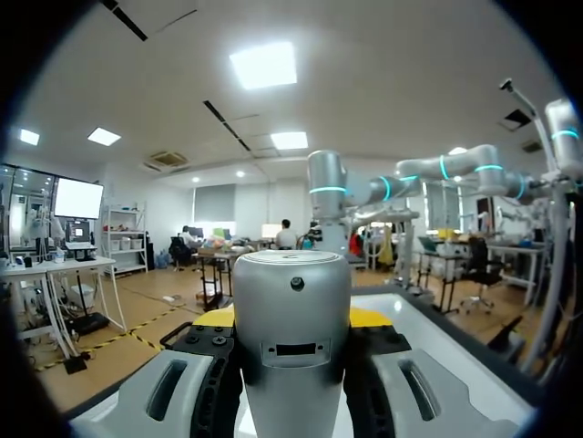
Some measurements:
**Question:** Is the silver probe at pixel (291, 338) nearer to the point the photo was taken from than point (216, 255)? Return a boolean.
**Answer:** True

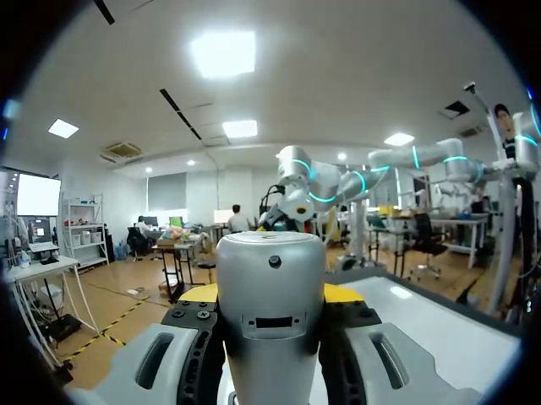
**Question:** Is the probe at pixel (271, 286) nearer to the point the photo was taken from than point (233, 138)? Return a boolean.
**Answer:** True

